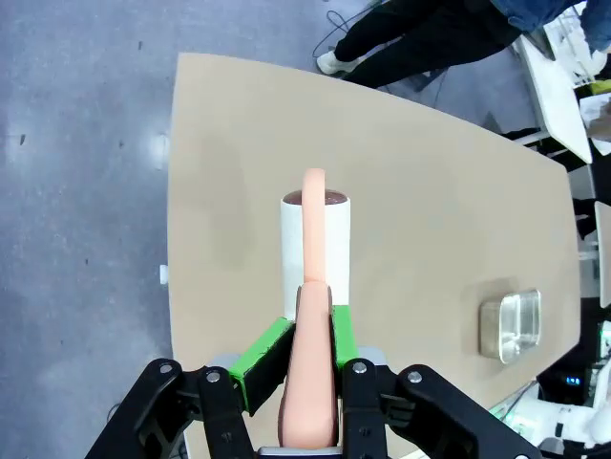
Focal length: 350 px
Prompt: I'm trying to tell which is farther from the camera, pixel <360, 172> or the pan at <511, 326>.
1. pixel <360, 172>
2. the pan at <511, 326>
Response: 2

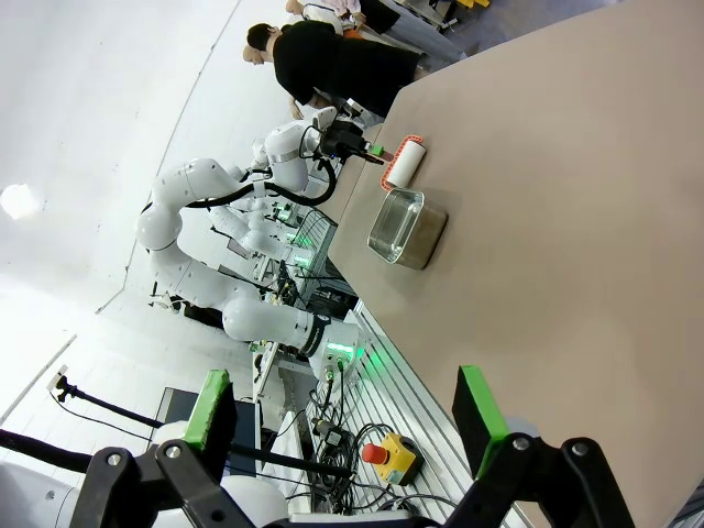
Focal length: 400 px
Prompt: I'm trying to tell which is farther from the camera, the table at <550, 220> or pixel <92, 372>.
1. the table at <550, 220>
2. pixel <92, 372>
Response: 2

